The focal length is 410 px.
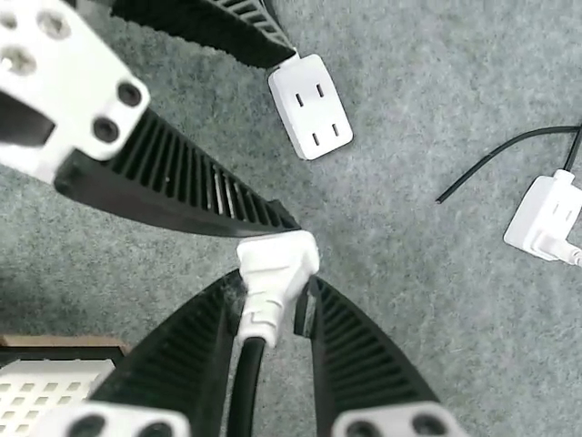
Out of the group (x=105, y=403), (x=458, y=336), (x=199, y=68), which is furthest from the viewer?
(x=458, y=336)

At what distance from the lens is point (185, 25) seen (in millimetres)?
126

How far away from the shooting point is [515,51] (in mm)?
243

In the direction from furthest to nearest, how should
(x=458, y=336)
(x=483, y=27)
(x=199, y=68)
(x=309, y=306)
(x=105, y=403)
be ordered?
(x=458, y=336) > (x=483, y=27) > (x=199, y=68) > (x=309, y=306) > (x=105, y=403)

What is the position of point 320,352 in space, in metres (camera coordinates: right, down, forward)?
(0.005, 0.032, 0.098)

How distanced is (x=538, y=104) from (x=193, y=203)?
0.766 ft

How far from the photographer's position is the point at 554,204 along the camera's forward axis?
250 millimetres

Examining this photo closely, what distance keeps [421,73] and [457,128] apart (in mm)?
39

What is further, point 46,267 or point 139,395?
point 46,267

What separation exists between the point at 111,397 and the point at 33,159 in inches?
2.11

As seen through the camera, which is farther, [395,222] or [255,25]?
[395,222]

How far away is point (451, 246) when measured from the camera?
256mm

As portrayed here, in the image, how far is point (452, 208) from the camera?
251 mm

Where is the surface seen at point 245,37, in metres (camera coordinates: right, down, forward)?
(-0.017, -0.058, 0.132)

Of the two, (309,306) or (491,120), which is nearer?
(309,306)

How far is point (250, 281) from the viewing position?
0.393ft

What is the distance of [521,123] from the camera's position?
251 mm

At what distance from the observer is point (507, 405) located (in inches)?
11.19

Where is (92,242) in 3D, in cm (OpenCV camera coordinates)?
(-10.8, 1.2, 21.5)

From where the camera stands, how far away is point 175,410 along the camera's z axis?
78 mm

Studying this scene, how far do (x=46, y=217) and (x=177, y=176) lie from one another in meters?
0.138

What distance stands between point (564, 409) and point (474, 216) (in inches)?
6.54
